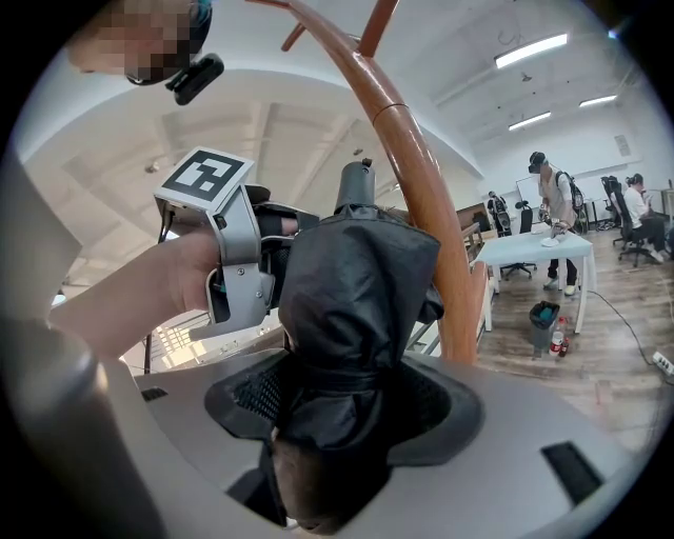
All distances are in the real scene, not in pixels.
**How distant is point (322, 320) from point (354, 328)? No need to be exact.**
They're about 16 mm apart.

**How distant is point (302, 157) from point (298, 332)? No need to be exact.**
They're about 4551 mm apart.

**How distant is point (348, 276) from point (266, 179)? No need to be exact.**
They're about 4943 mm apart.

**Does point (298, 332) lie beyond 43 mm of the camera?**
yes

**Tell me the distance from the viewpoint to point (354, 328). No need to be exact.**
Approximately 73 mm.

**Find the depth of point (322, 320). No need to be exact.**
Close to 75 mm.

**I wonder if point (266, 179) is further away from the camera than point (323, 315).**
yes

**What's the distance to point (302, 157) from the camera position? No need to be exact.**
Around 3459 mm.

